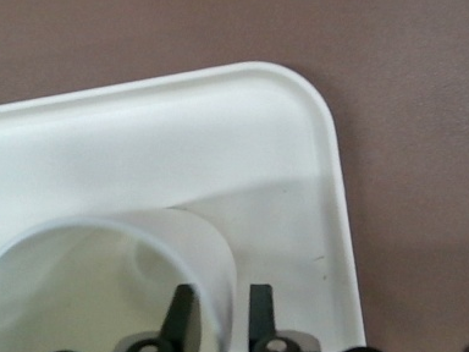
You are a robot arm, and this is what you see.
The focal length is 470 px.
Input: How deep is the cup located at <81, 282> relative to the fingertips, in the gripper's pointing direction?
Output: 2.4 cm
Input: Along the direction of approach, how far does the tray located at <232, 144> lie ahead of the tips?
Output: 4.5 cm
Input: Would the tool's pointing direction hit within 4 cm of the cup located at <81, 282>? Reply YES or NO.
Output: NO
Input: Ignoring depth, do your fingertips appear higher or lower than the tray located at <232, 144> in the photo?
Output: lower
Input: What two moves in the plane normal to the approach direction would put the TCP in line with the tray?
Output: 0.2 cm to the right, 5.2 cm up
